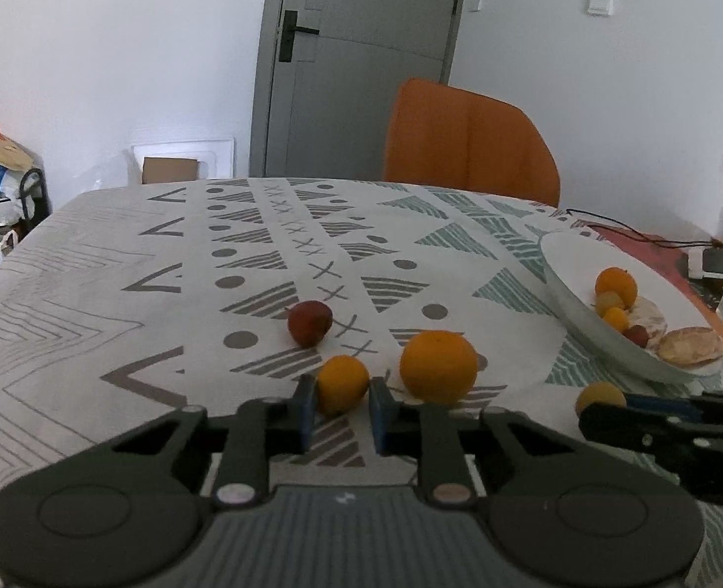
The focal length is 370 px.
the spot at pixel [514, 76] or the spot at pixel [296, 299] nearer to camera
the spot at pixel [296, 299]
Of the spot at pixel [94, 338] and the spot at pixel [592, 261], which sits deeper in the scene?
the spot at pixel [592, 261]
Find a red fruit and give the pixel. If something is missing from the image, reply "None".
[310, 323]
